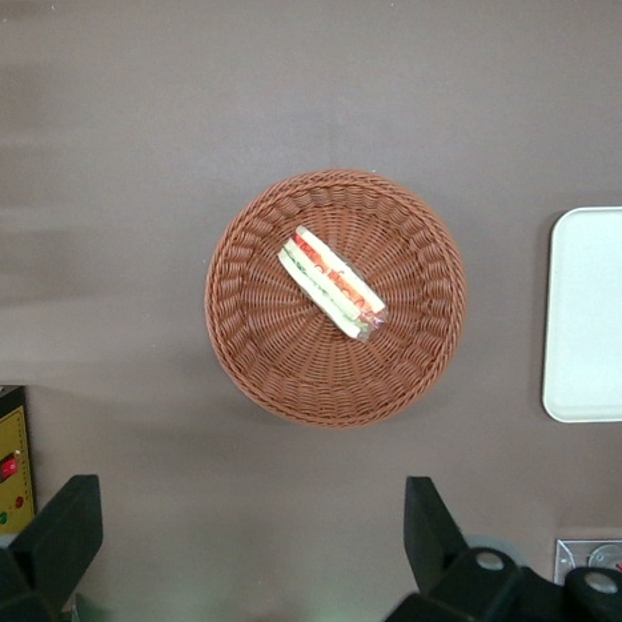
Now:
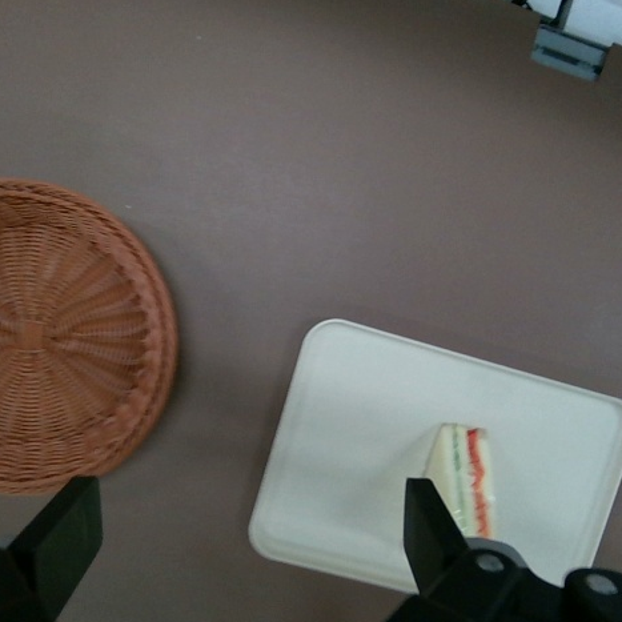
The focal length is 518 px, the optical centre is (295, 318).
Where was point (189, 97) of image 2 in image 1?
[398, 59]
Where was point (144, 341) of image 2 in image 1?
[422, 276]
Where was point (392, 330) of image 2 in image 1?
out of view
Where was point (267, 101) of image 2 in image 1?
[465, 38]
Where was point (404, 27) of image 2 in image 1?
out of view
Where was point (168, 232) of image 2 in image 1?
[412, 180]
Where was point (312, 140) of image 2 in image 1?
[513, 58]
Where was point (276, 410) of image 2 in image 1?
[540, 301]
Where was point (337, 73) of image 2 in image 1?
out of view
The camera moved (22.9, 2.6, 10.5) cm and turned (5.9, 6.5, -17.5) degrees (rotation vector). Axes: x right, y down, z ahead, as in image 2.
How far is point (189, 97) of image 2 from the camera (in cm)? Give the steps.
In image 1: (398, 59)
Lens distortion: small
Corrected for the turn = (398, 59) rotated by (-5.9, -6.5, 17.5) degrees = (396, 158)
Disparity in x = 396 − 189 = 207 px
Pixels from centre = 396 − 295 = 101 px
Depth = (focal length × move right − pixels from centre × move ahead) / disparity = (518 × 22.9 − 101 × 10.5) / 207 = (11862.2 − 1060.5) / 207 = 10801.7 / 207 = 52.2 cm
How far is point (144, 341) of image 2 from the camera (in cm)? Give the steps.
In image 1: (422, 276)
Lens distortion: small
Corrected for the turn = (422, 276) rotated by (-5.9, -6.5, 17.5) degrees = (361, 359)
Disparity in x = 361 − 144 = 217 px
Pixels from centre = 361 − 295 = 66 px
Depth = (focal length × move right − pixels from centre × move ahead) / disparity = (518 × 22.9 − 66 × 10.5) / 217 = (11862.2 − 693) / 217 = 11169.2 / 217 = 51.5 cm
